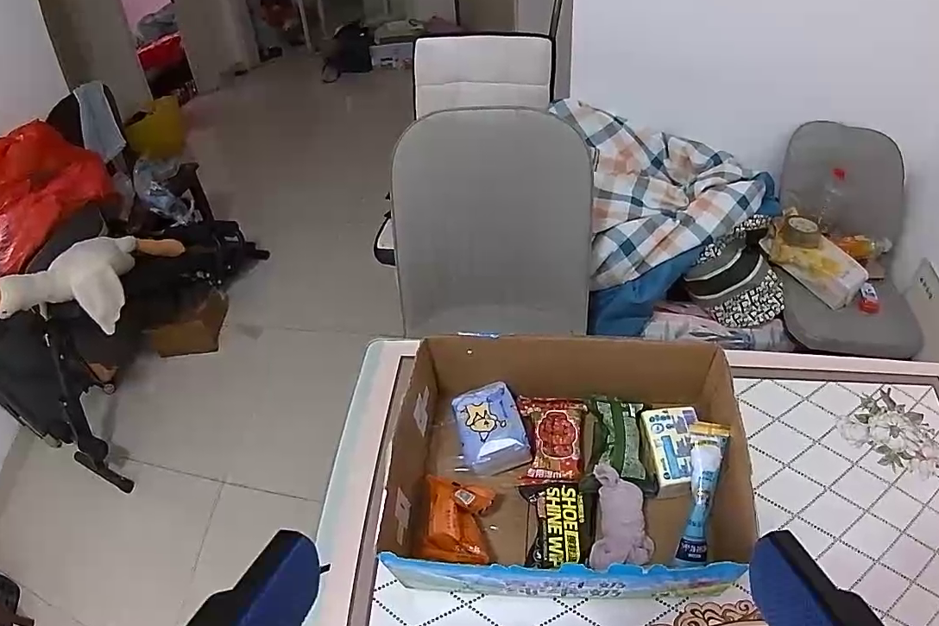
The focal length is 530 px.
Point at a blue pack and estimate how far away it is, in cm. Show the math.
Location: (491, 427)
Edge pixels: (475, 389), (499, 473)
Size in pixels = sqrt((499 - 475)^2 + (473 - 389)^2) = 87 px
True size: about 10.2 cm
Distance = focal length * true size / size in pixels = 530 * 10.2 / 87 = 62.1 cm
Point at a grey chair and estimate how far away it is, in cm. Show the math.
Location: (489, 220)
Edge pixels: (390, 222), (590, 222)
Size in pixels = 590 - 390 = 200 px
True size: about 38.8 cm
Distance = focal length * true size / size in pixels = 530 * 38.8 / 200 = 102.8 cm
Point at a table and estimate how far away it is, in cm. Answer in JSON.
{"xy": [916, 483], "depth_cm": 56.7}
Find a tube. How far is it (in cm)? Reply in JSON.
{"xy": [702, 492], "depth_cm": 50.2}
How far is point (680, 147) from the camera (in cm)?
120.4
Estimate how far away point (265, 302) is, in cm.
179.9
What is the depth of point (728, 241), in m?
1.144
